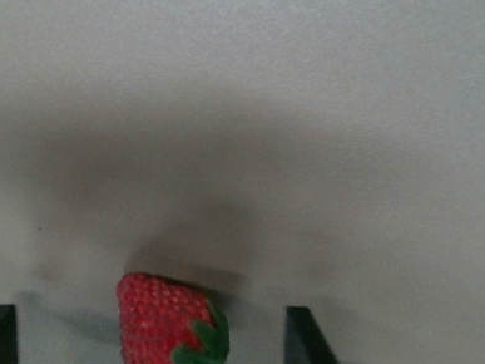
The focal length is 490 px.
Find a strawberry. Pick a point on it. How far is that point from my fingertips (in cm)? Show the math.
Where the fingertips would meet: pixel (151, 319), depth ≈ 16.4 cm
Strawberry: pixel (173, 338), depth ≈ 13.4 cm
Forward = object depth − fingertip depth = 13.4 − 16.4 = -3.0 cm
Right of the fingertips ≈ 0.8 cm
Down from the fingertips ≈ -0.6 cm
Total distance = √(forward² + right² + down²) = √((-3.0)² + 0.8² + (-0.6)²) = 3.2 cm
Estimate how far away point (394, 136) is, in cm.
14.7
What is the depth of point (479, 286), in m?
0.157
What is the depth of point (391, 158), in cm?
14.8
